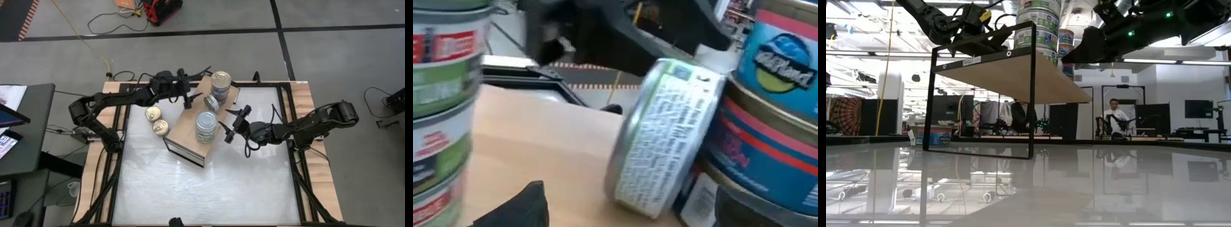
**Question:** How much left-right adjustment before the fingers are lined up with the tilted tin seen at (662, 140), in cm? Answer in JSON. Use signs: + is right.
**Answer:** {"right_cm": 1.4}

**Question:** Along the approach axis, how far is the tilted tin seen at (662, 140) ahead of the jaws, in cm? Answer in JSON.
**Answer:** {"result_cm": 4.1}

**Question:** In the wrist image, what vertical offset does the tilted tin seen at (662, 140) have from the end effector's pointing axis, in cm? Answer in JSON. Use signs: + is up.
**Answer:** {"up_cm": 0.5}

